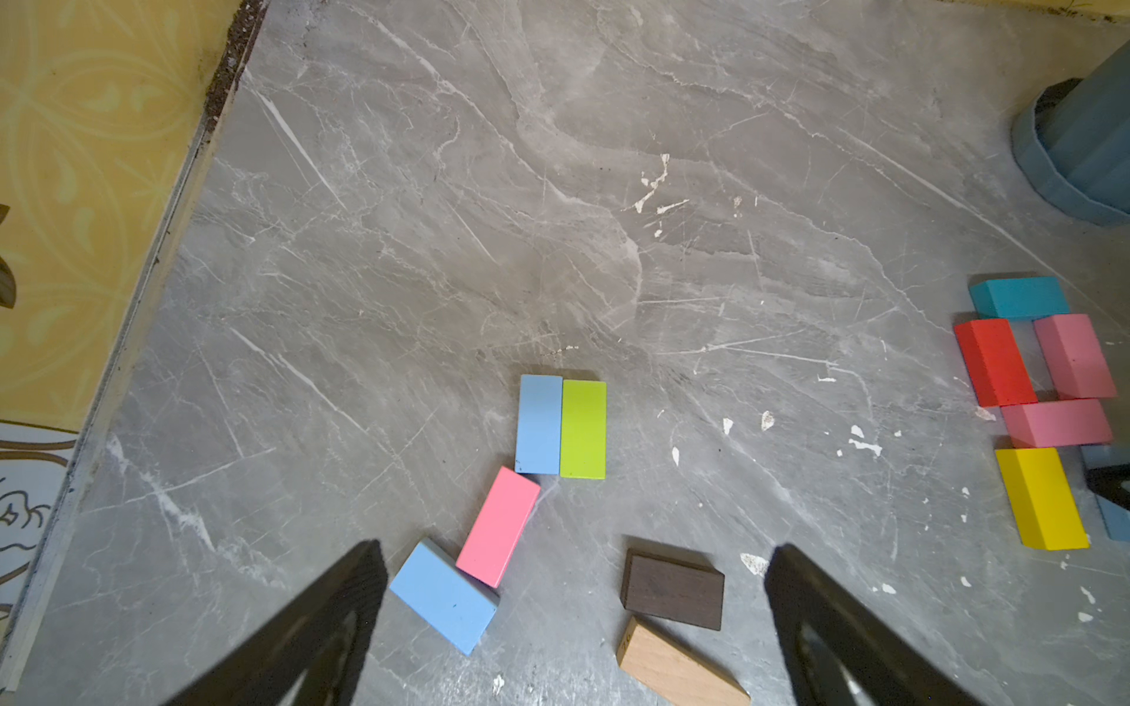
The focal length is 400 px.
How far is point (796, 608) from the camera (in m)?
0.080
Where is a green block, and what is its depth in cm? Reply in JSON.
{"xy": [583, 428], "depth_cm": 26.3}
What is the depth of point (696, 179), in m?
0.336
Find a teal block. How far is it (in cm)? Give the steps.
Position in the image: (1019, 297)
Edge pixels: (1018, 278), (1020, 321)
Apparent size = sqrt((1020 - 1018)^2 + (321 - 278)^2) = 43 px
Physical size: about 3.2 cm
Depth = focal length * physical size / apparent size = 400 * 3.2 / 43 = 29.8 cm
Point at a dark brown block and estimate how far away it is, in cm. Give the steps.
Position in the image: (672, 590)
Edge pixels: (622, 578), (723, 599)
Apparent size = sqrt((723 - 622)^2 + (599 - 578)^2) = 103 px
Physical size: about 6.2 cm
Depth = focal length * physical size / apparent size = 400 * 6.2 / 103 = 24.1 cm
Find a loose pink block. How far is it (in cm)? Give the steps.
Position in the image: (498, 525)
Edge pixels: (477, 516), (519, 536)
Apparent size = sqrt((519 - 477)^2 + (536 - 516)^2) = 47 px
Physical size: about 2.8 cm
Depth = focal length * physical size / apparent size = 400 * 2.8 / 47 = 23.8 cm
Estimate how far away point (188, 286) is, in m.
0.289
